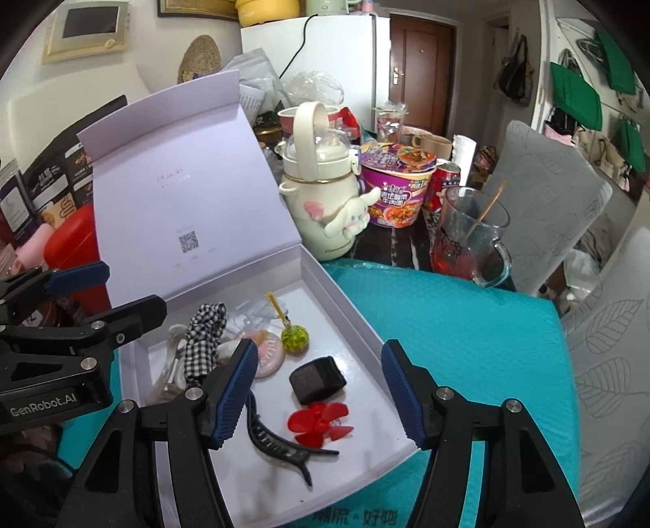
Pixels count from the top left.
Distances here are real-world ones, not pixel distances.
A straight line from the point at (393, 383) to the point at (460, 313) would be 19.8 cm long.
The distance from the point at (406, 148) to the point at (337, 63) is 53.1 cm.
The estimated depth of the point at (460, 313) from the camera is 24.6 cm.
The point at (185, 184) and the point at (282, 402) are 24.6 cm apart.
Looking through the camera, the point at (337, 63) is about 58.9 cm away.
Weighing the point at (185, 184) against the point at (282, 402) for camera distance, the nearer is the point at (282, 402).
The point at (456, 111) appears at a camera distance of 245.1 cm.
